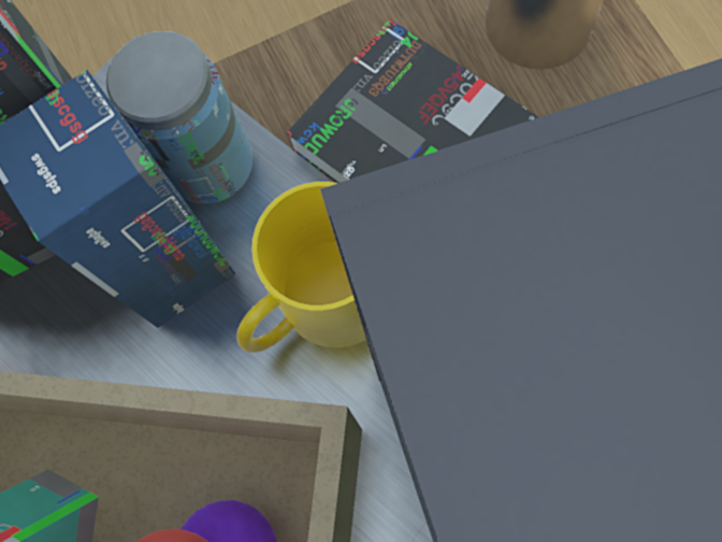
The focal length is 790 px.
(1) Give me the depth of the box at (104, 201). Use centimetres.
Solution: 41.8 cm.
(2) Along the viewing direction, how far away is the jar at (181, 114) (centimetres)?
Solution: 49.8 cm.
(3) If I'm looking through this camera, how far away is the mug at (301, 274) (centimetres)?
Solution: 59.7 cm.
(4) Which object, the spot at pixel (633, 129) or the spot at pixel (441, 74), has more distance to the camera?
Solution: The spot at pixel (441, 74).
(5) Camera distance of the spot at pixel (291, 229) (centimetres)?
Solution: 54.9 cm.
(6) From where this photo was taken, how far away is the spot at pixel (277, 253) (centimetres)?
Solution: 55.2 cm.
